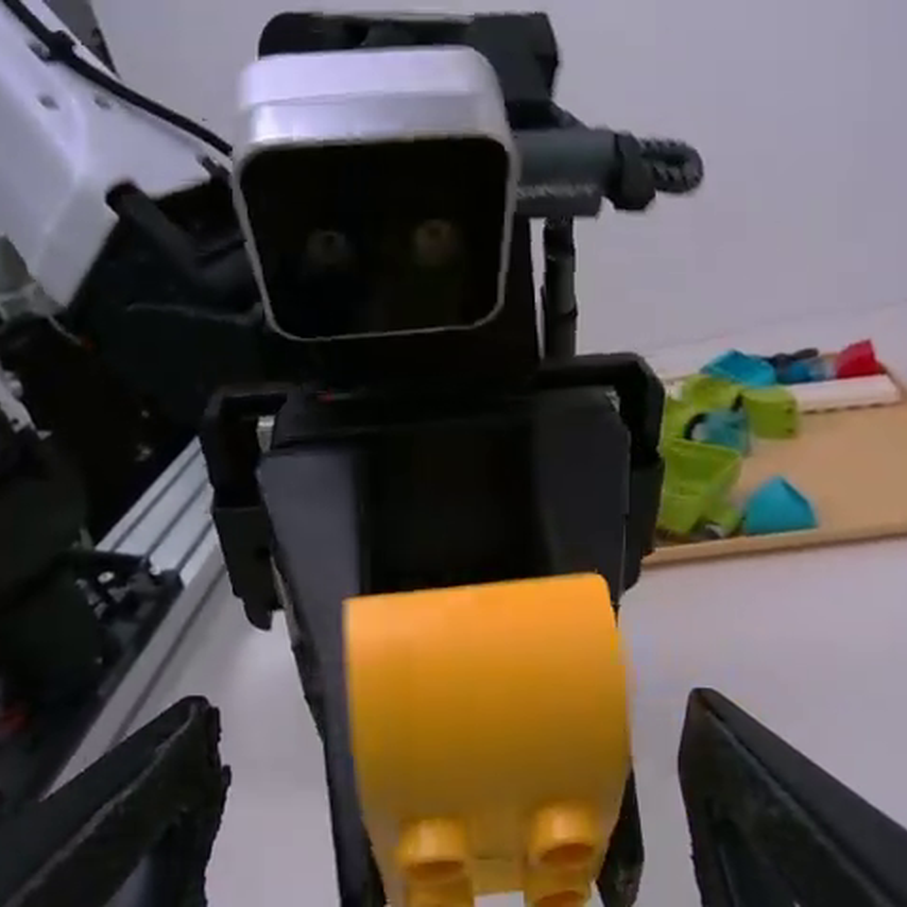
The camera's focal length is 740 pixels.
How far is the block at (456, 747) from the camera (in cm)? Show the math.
Real size: about 3.1 cm
Edges: (355, 754), (630, 737)
Size in the image = sqrt((630 - 355)^2 + (754 - 737)^2) = 276 px
Distance = focal length * real size / size in the image = 740 * 3.1 / 276 = 8.3 cm
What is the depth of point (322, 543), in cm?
13.4
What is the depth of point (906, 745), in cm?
32.7
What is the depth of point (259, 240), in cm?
11.3
